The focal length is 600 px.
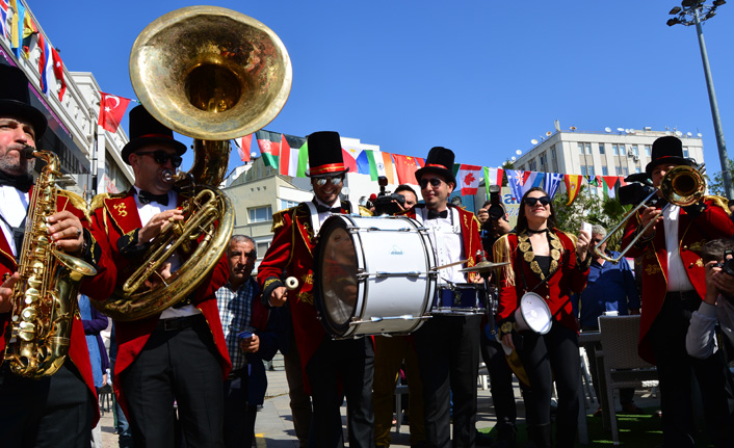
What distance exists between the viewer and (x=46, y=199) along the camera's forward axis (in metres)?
2.82

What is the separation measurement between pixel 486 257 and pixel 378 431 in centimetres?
196

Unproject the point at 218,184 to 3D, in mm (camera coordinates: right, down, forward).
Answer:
(-958, -256, 3873)

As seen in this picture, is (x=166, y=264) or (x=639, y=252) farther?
(x=639, y=252)

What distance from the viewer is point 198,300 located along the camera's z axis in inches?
138

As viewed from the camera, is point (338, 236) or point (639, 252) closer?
point (338, 236)

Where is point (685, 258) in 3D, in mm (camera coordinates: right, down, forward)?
(2339, 252, 4395)

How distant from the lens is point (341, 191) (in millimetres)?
4688

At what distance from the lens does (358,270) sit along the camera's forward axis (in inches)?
145

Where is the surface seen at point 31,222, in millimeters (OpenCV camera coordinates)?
(-1561, -5, 2787)

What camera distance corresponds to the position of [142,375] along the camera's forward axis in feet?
10.8

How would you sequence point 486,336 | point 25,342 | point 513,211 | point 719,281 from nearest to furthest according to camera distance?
1. point 25,342
2. point 719,281
3. point 486,336
4. point 513,211

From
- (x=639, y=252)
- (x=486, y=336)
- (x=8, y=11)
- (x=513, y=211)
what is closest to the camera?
(x=639, y=252)

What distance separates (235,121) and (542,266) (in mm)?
2687

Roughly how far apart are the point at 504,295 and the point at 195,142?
2649mm

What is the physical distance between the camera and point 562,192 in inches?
1831

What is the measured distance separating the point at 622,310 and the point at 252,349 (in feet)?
17.6

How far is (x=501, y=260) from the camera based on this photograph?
4941 mm

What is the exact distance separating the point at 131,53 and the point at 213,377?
6.41 feet

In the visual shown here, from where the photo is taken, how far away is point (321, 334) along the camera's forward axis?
13.7 feet

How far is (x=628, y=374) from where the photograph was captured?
18.5 ft

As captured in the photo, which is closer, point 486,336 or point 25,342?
point 25,342

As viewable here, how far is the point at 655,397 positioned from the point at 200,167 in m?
7.36
